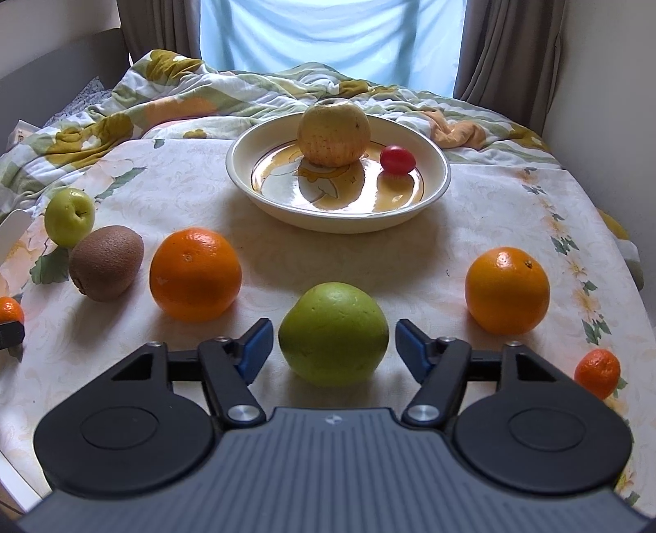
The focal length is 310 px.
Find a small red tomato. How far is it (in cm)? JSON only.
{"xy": [397, 160], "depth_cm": 27.1}
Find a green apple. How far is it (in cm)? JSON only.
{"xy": [333, 337], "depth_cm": 11.2}
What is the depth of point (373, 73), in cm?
129.7
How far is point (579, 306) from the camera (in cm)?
18.8
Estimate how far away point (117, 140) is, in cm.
74.7
